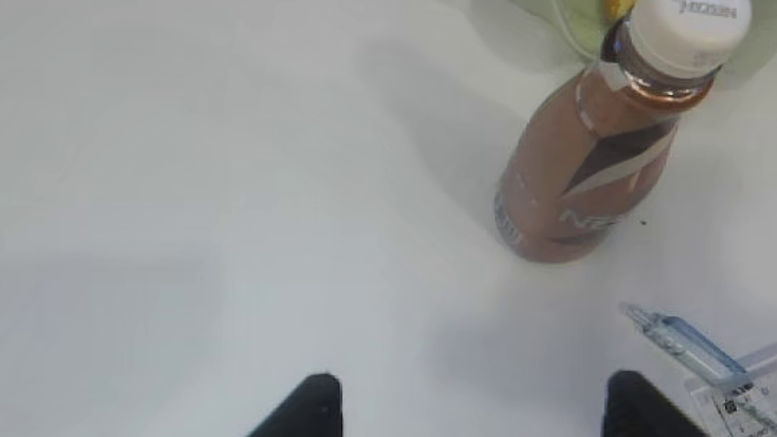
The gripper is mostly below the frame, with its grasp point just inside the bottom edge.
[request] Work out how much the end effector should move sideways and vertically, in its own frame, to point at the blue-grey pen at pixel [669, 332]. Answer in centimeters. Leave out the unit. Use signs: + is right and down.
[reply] (9.5, 8.9)
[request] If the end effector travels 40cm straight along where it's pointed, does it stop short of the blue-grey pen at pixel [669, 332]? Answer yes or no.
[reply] No
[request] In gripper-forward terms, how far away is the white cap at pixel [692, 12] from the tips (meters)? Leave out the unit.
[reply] 0.109
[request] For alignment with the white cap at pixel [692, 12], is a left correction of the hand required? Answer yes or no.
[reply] No
